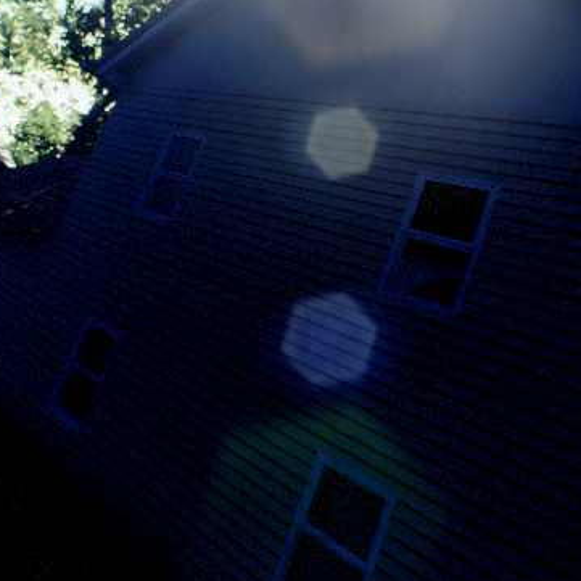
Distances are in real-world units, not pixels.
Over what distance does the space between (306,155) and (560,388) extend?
4.44 metres

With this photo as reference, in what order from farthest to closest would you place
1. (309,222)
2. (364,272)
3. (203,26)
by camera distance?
(203,26) > (309,222) > (364,272)

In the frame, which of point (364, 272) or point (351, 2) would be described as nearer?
point (364, 272)

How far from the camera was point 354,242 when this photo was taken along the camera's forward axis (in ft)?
21.2

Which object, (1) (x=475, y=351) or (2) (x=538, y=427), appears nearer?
(2) (x=538, y=427)

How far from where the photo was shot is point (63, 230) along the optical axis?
33.7ft

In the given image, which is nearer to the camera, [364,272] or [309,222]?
[364,272]

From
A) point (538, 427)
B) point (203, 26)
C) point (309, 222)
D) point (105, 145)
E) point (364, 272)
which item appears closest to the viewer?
point (538, 427)

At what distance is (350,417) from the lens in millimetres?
6008

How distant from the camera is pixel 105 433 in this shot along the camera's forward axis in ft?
27.0

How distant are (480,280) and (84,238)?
7315 millimetres

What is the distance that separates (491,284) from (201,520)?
454cm

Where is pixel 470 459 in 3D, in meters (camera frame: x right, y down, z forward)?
(1.79, 1.64, 5.17)

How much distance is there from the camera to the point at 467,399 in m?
5.30

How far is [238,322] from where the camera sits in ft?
23.8

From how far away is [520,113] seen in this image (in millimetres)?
5566

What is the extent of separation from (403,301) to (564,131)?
8.55ft

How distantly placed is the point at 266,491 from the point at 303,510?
0.55 m

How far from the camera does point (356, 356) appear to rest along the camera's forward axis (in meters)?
6.12

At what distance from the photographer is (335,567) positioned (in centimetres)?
613

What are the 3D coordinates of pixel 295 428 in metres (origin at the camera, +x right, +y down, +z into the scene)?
(0.09, 1.60, 6.39)

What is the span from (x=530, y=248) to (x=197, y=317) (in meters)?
4.67

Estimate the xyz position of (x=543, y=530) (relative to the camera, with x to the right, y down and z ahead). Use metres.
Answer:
(2.27, 2.11, 4.71)
